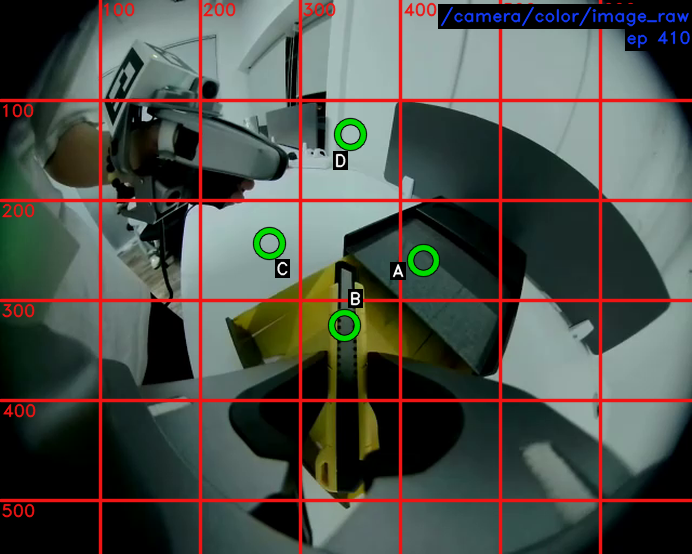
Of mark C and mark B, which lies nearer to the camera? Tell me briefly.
Closer: mark B

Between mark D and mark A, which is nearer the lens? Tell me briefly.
Mark A is nearer the lens.

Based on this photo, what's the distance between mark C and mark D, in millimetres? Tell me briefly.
I get 639 mm.

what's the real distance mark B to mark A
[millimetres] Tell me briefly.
Approximately 134 mm.

